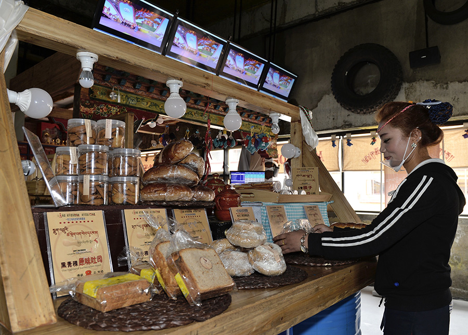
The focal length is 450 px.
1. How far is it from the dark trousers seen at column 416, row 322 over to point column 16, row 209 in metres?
1.45
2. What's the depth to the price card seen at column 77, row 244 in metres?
1.43
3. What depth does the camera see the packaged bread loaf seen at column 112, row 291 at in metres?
1.24
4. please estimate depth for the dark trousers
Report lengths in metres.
1.71
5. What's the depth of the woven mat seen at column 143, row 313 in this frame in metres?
1.22
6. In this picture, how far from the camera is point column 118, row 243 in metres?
1.57
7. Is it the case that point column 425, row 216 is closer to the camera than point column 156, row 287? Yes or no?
No.
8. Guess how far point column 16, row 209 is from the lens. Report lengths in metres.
1.19
